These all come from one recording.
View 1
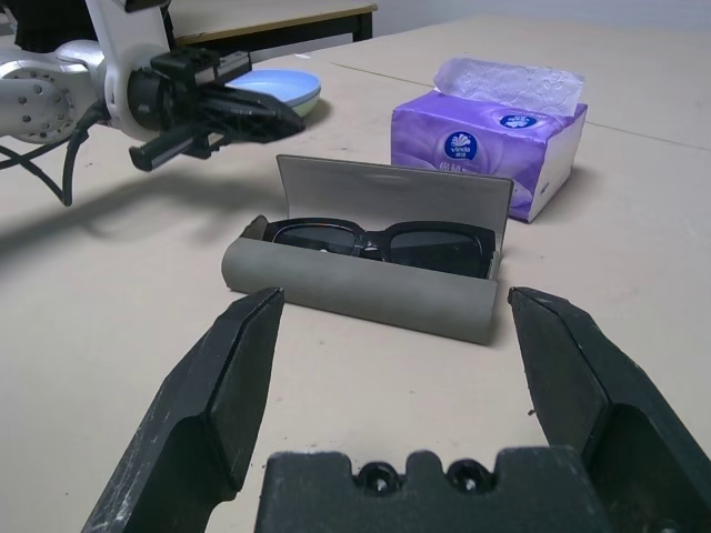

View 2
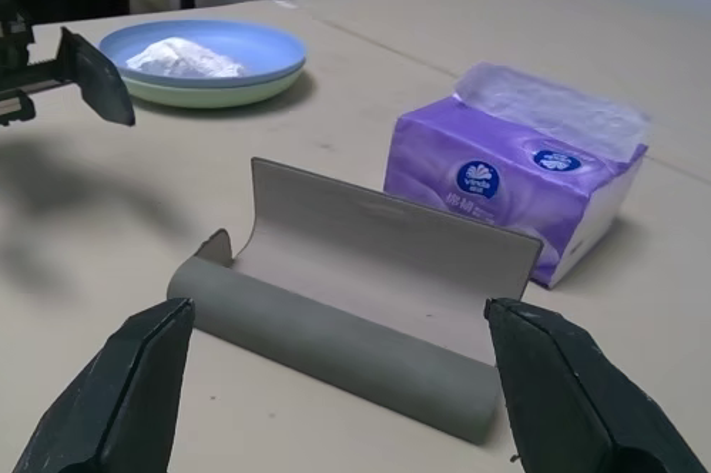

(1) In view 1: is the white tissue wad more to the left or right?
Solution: right
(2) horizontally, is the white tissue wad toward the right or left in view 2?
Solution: left
